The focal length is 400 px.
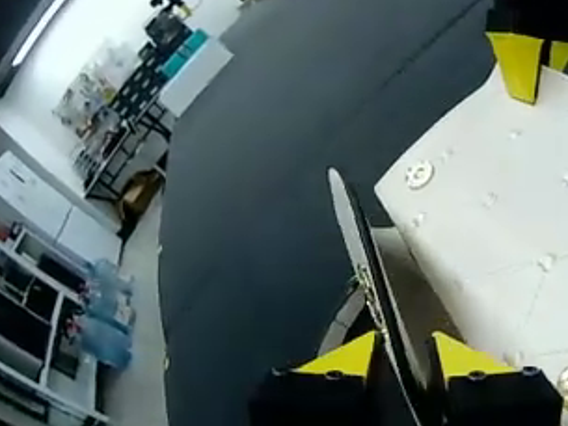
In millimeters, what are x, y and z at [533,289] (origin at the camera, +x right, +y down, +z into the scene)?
(88, 29, 120)

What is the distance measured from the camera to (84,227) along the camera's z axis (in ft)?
14.380

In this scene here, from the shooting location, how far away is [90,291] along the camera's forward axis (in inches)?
124.07

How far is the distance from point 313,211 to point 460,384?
0.295 meters

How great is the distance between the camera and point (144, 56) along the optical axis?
464.6cm

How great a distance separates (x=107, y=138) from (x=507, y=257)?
5.494 metres

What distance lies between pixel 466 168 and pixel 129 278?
402.7 centimetres

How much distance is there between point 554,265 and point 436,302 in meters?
0.051

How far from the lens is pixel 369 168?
0.343 m

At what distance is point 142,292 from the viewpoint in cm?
337.8

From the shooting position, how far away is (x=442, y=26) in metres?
0.398

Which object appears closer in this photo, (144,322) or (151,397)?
(151,397)

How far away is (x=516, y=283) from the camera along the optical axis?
127mm

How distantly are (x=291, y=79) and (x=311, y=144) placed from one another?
26.6 cm

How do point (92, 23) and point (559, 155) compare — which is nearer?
point (559, 155)

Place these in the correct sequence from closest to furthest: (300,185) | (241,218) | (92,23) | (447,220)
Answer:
(447,220) < (300,185) < (241,218) < (92,23)

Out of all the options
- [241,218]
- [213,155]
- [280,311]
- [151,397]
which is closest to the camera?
[280,311]

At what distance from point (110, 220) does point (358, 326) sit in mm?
5184

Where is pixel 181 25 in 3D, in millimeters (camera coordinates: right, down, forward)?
(-1441, -2296, 4519)

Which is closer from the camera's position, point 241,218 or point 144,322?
point 241,218

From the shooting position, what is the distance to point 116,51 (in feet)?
15.088

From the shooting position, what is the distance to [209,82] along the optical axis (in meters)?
1.393

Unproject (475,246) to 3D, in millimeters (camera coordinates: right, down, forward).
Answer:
(81, 15, 153)
